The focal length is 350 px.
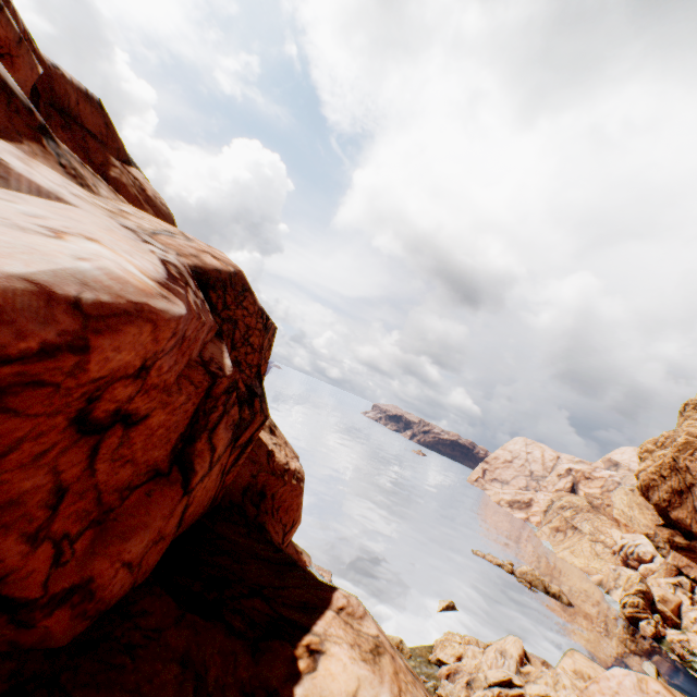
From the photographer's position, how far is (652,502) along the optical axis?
49.0 m

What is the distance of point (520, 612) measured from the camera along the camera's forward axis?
50.5m

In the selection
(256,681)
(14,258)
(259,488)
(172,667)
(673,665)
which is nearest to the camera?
(14,258)

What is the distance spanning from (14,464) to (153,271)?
12.0 feet

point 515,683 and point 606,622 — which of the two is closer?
point 515,683

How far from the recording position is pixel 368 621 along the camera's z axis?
899cm

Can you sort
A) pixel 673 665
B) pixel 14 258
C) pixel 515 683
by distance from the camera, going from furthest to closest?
pixel 673 665 > pixel 515 683 > pixel 14 258

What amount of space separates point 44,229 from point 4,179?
8.82 feet

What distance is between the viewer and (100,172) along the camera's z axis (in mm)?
18359

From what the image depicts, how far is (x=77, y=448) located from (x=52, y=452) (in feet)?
1.39

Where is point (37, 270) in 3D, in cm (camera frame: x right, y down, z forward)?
(-366, -92, 411)

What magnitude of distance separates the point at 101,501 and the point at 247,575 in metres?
4.65

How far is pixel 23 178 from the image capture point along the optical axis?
7039mm

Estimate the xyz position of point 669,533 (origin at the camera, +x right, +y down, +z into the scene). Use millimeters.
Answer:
(43226, 24879, 46969)

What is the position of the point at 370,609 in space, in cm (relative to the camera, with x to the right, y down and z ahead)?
(237, 2772, 3703)

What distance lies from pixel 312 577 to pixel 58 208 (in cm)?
1117

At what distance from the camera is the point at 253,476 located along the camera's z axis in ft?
53.1

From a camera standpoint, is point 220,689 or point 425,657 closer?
point 220,689

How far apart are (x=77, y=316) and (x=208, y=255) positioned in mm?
8146

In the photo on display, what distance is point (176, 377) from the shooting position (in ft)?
23.9

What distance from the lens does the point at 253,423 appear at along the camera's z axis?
11336 mm

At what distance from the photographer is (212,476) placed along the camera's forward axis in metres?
9.70

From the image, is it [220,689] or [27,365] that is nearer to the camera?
[27,365]
